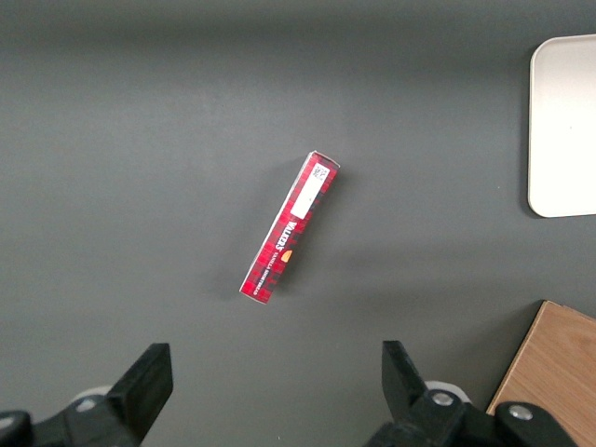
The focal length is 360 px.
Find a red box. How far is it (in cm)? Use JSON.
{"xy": [319, 169], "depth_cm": 46.4}
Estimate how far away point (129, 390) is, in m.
0.108
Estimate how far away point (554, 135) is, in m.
0.537
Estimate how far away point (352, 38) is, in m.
0.514
